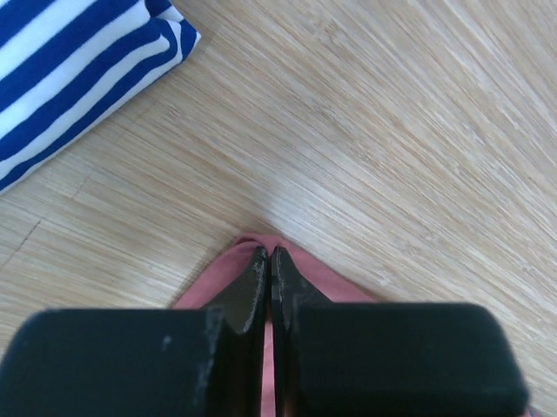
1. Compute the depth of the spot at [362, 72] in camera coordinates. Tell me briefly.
The depth is 13.7 centimetres.
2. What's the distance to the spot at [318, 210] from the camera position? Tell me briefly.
Somewhere near 15.7 centimetres.
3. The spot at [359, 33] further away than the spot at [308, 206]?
no
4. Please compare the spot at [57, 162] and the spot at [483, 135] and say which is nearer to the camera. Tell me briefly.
The spot at [57, 162], it seems.
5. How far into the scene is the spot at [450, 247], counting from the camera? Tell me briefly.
18.4 centimetres from the camera.
